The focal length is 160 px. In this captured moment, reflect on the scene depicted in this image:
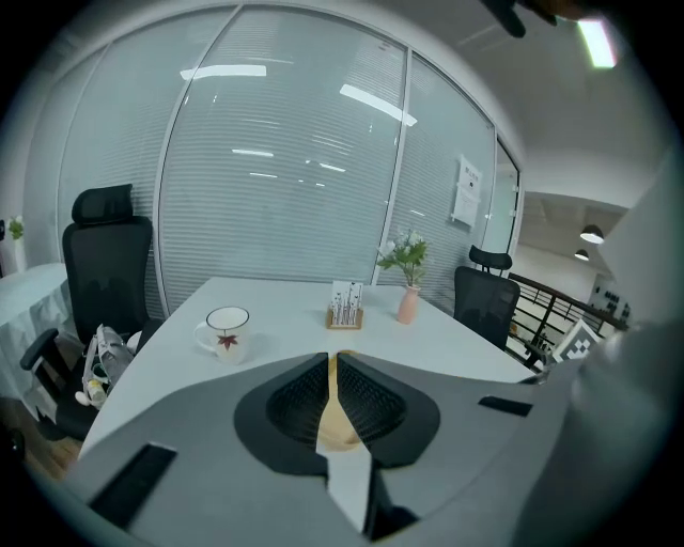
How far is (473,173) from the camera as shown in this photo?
887mm

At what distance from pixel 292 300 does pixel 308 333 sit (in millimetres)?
188

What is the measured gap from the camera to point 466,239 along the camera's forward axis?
1.070 metres

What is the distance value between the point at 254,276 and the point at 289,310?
30.9cm

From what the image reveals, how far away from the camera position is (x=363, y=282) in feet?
2.839

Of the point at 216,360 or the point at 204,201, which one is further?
the point at 204,201

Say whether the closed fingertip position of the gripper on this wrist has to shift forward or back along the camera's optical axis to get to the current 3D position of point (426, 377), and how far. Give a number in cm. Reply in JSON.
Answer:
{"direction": "back", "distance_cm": 4.1}

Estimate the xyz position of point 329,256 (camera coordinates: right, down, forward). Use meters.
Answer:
(-0.047, -0.081, 0.761)

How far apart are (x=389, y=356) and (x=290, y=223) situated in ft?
2.007

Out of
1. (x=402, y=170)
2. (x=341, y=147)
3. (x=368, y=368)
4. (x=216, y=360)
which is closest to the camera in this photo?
(x=368, y=368)

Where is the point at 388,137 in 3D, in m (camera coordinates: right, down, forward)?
(0.246, -0.690, 0.650)

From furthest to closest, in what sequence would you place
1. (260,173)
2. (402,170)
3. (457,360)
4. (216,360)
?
(402,170) > (260,173) > (457,360) > (216,360)

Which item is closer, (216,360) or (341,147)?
(216,360)

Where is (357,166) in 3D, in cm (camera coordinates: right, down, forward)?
(8.2, -49.9, 66.1)

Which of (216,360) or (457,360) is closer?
(216,360)

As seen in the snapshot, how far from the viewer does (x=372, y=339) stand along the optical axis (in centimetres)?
41.7

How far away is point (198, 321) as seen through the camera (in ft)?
1.086

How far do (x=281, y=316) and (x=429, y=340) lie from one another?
450 millimetres

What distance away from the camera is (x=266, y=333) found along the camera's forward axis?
0.362 m

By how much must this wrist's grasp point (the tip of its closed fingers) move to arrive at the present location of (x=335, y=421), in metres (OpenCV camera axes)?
(-0.015, 0.172, 0.085)

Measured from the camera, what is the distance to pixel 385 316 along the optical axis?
1.800ft

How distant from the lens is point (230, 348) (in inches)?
9.09

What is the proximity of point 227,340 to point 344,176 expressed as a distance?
732mm

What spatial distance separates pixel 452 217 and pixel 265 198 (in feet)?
3.697

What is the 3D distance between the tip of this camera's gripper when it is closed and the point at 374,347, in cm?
31.4

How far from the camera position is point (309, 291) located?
0.661 meters

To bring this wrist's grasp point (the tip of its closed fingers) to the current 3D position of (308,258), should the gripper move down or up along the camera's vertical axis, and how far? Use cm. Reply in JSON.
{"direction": "up", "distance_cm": 12.7}
